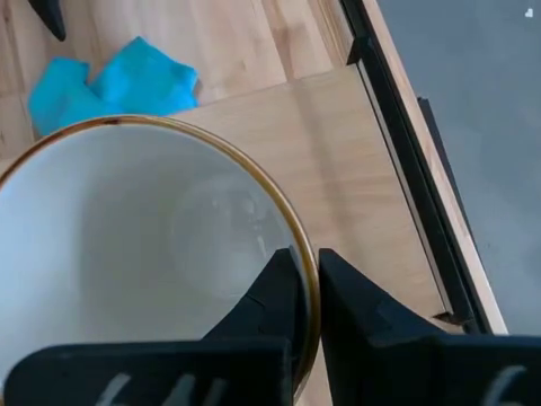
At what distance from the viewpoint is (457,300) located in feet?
0.823

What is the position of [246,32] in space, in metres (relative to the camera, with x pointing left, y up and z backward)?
(0.030, 0.211, -0.452)

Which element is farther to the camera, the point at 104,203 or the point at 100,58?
the point at 100,58

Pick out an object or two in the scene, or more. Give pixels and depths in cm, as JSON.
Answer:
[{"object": "white mug", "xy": [121, 259], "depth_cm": 13.8}]

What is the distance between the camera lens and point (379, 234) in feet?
0.856

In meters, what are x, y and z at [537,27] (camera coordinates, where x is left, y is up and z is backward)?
(-1.045, 0.688, -1.418)

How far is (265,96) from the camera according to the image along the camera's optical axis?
0.916 feet

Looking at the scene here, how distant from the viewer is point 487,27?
4.659 ft

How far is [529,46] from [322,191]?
1604mm

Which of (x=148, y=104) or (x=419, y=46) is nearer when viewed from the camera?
(x=148, y=104)

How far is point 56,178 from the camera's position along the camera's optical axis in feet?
0.382

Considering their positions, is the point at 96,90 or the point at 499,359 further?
the point at 96,90

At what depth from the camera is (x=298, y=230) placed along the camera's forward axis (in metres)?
0.088

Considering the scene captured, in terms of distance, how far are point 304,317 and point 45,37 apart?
523 mm

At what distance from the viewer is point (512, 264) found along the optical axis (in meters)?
1.231

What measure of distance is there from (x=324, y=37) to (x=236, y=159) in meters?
0.410

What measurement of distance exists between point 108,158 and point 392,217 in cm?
20.3

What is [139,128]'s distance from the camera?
0.341ft
